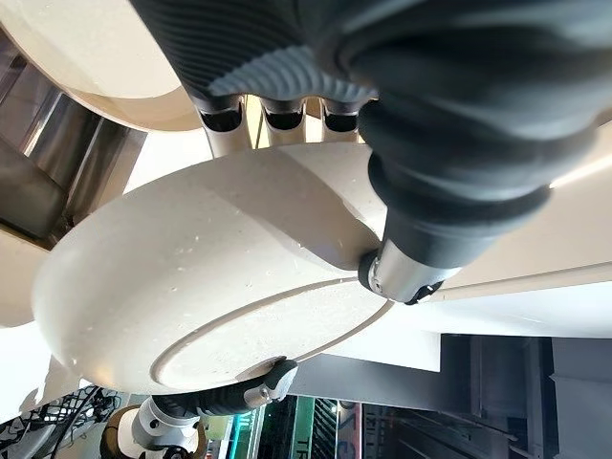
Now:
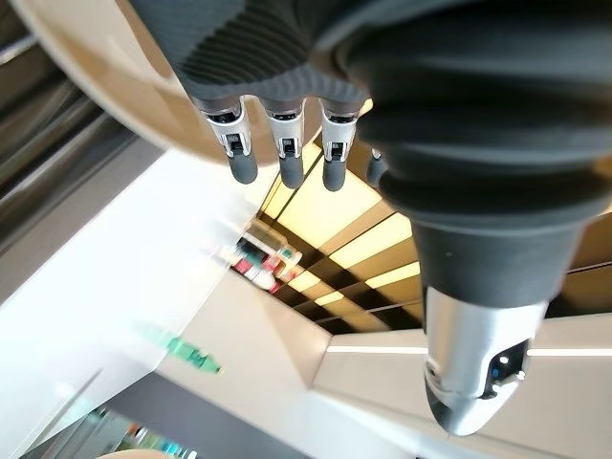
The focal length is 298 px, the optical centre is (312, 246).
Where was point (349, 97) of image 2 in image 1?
on the gripper
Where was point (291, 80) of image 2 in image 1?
on the gripper
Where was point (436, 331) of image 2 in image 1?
on the gripper
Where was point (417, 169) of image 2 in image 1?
on the gripper
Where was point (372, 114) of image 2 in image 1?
on the gripper
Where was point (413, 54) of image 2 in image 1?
on the gripper
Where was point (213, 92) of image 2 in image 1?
on the gripper
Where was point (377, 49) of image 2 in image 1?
on the gripper
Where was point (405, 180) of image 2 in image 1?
on the gripper
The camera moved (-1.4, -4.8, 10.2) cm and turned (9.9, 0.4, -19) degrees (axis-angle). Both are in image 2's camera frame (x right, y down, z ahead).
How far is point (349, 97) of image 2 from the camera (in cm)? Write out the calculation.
Match in image 1: it moves with the camera, so can't triangulate
Depth ~ 9.4 cm
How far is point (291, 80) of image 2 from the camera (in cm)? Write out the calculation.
Match in image 1: it moves with the camera, so can't triangulate
Depth ~ 8.0 cm
